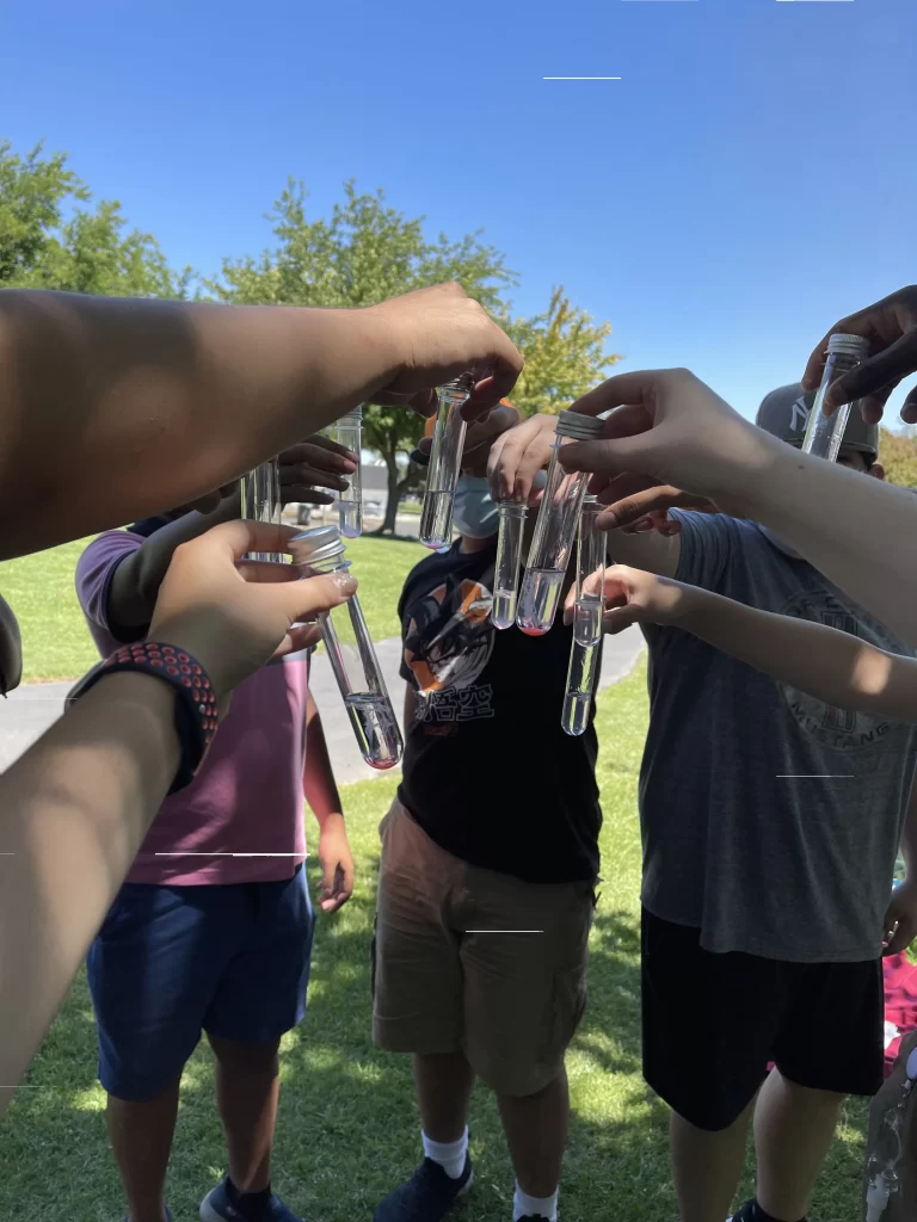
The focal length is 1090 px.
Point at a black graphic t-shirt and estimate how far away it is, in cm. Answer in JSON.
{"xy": [492, 732], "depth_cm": 193.0}
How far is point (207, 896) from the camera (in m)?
1.810
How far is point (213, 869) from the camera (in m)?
1.812
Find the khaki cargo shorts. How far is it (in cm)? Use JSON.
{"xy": [477, 961], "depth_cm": 194.9}
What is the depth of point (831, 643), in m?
1.651
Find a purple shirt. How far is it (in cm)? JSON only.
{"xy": [231, 770], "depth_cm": 184.4}
